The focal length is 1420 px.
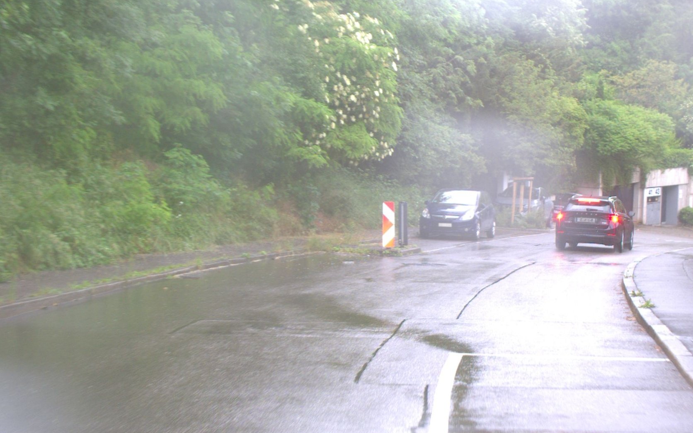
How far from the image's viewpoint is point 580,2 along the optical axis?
7417cm

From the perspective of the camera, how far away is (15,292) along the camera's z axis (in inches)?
696

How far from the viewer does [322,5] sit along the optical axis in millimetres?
36494

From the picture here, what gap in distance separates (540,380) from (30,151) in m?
14.5

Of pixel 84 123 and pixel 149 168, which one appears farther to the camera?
pixel 149 168

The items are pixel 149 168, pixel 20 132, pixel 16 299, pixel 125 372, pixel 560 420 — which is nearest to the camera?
pixel 560 420

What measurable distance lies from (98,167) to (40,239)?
16.5ft

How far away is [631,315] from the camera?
670 inches

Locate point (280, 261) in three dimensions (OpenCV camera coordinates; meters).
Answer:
(-1.53, 1.02, 32.66)

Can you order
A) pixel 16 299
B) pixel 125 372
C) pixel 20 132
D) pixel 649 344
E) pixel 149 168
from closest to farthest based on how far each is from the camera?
pixel 125 372 < pixel 649 344 < pixel 16 299 < pixel 20 132 < pixel 149 168

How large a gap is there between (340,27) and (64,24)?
40.0 feet

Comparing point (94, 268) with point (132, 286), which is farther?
point (94, 268)

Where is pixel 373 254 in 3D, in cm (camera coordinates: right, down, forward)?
(58, 82, 3094)

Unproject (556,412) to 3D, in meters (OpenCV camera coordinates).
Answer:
(1.48, 1.37, 10.03)

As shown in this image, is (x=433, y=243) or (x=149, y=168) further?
(x=433, y=243)

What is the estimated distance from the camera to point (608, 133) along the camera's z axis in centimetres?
7015

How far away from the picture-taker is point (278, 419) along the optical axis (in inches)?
372

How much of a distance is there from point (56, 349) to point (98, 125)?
6.19m

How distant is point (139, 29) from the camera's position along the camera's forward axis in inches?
1031

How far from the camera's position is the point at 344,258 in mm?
31232

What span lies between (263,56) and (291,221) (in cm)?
435

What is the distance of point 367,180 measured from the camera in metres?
44.0

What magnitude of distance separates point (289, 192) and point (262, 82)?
3.98 metres
